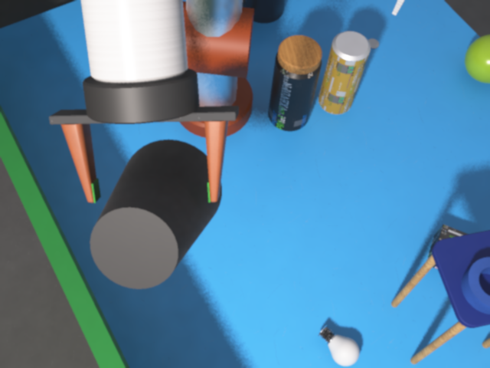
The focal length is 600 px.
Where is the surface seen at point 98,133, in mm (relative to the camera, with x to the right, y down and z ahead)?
(-218, -76, 894)

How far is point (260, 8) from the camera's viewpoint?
0.984m

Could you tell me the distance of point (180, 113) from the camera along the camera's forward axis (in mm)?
394

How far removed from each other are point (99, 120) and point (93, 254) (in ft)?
0.291

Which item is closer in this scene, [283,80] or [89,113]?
[89,113]

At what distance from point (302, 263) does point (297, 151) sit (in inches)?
6.96

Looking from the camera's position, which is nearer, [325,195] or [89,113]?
[89,113]

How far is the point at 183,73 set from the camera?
1.343 ft

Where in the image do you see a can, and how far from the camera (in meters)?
(343, 71), 0.837 meters

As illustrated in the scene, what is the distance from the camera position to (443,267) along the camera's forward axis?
608 mm

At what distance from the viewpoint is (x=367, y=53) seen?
819 millimetres

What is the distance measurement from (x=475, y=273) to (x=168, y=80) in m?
0.372

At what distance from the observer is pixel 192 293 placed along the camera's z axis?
0.784m

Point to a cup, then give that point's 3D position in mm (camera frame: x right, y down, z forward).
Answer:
(153,214), at (-58, 19, 384)

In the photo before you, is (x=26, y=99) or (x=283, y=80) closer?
(x=283, y=80)

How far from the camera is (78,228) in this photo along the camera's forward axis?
820 mm

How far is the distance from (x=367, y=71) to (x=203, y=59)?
328 mm

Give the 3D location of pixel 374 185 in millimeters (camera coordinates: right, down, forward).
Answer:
(187, 3, 873)

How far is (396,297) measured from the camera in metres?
0.764
